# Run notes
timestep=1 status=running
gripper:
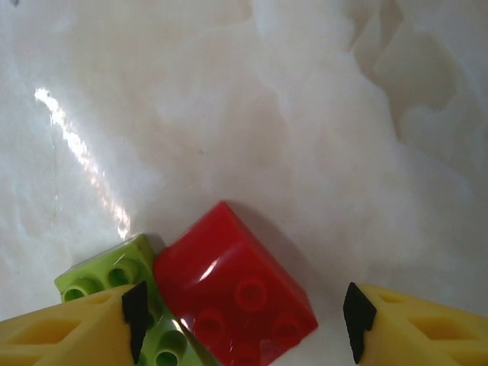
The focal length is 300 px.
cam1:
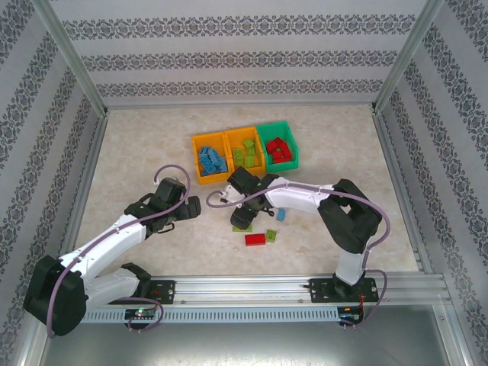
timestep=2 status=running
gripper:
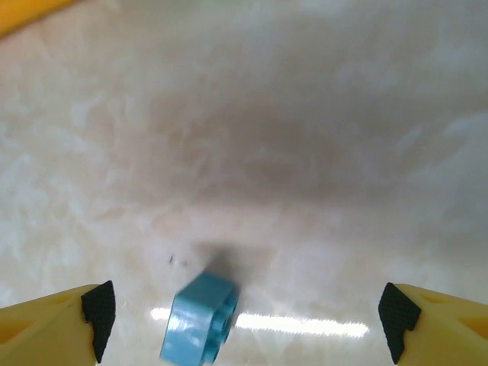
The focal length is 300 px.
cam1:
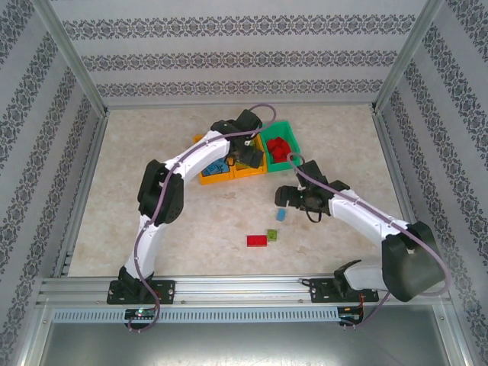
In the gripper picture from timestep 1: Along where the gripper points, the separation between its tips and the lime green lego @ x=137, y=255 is 10mm.
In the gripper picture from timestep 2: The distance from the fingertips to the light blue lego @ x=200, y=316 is 45mm.
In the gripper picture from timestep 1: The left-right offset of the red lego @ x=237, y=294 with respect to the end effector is 3mm left.
